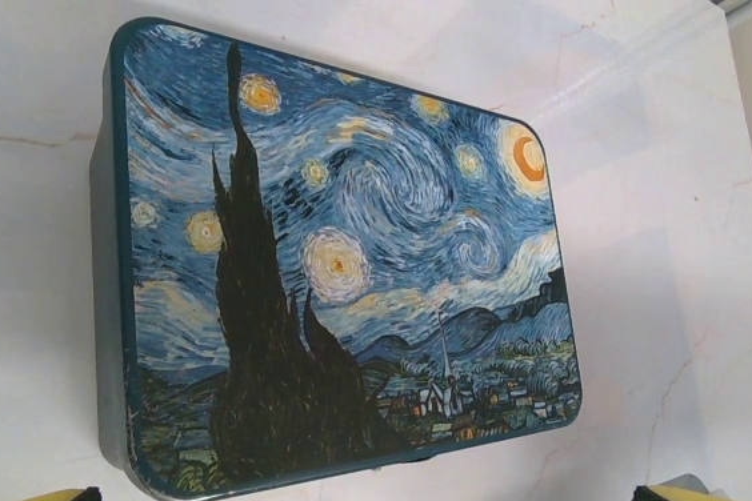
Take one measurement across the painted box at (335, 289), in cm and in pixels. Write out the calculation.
Actual size ~ 12.7 cm
Edge pixels: (328, 67), (342, 472)
Size in pixels = sqrt((342 - 328)**2 + (472 - 67)**2) = 405 px
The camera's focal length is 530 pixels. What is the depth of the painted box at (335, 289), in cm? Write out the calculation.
Depth = focal length * actual size / size in pixels = 530 * 12.7 / 405 = 16.6 cm
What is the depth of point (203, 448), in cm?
12.9
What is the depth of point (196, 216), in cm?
13.8
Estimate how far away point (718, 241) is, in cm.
48.3
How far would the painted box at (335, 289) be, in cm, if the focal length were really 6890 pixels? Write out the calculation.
Depth = focal length * actual size / size in pixels = 6890 * 12.7 / 405 = 216.1 cm
